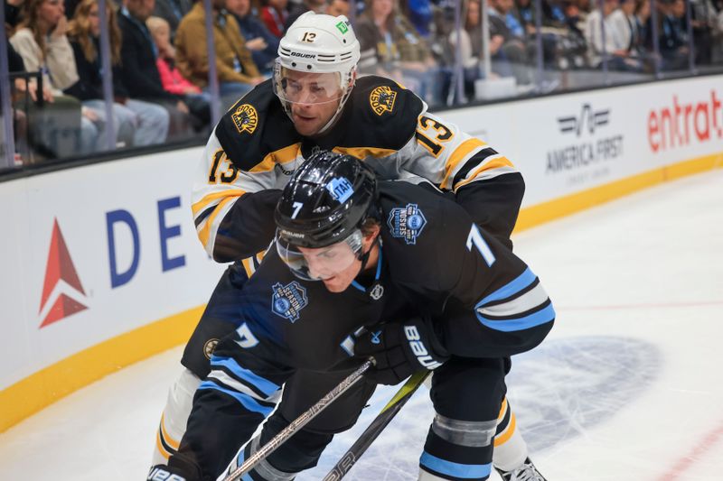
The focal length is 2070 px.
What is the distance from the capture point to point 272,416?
4.92m

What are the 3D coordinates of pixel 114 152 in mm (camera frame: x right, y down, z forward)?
(-1032, -370, 8633)

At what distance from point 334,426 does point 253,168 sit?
0.79 metres

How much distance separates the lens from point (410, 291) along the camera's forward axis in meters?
4.25

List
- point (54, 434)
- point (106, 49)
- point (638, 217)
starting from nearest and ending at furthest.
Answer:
point (54, 434) → point (106, 49) → point (638, 217)

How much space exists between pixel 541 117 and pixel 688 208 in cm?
128

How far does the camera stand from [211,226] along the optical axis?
5066mm

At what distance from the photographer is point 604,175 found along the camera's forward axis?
15680 millimetres

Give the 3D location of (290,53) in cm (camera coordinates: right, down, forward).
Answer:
(-17, -45, 503)

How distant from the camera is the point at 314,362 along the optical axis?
4289 mm

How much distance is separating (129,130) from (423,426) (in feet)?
9.14

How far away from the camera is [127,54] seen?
933cm

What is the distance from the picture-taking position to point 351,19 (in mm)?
12250

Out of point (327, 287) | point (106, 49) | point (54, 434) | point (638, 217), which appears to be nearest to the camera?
point (327, 287)

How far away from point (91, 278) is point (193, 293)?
1.27 metres

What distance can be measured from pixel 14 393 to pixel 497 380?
3333 mm

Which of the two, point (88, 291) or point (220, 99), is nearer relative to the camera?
point (88, 291)

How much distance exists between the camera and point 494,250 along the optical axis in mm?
4191

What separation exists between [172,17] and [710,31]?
31.9 feet

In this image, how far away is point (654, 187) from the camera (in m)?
16.9

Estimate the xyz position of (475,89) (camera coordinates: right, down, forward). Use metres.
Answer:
(0.76, -1.00, 13.76)

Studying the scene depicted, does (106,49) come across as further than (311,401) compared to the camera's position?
Yes

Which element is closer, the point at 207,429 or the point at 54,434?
the point at 207,429
